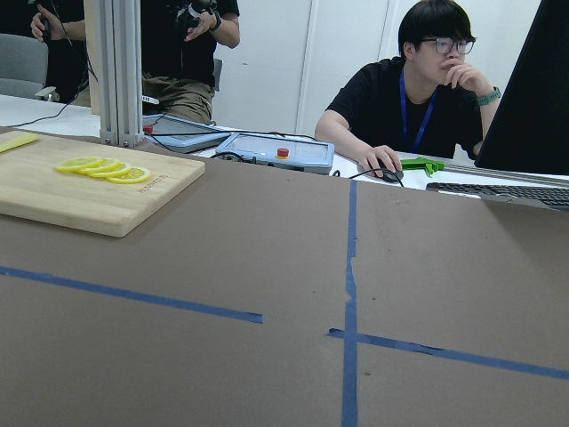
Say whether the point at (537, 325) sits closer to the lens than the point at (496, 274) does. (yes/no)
yes
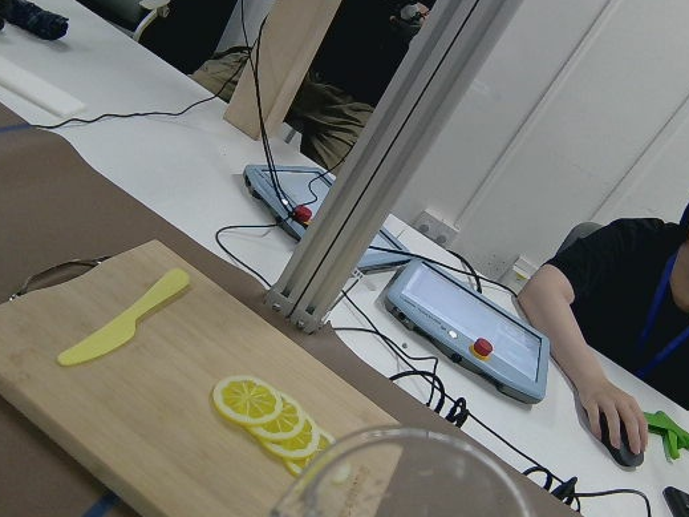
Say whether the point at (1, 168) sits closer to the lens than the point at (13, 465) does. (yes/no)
no
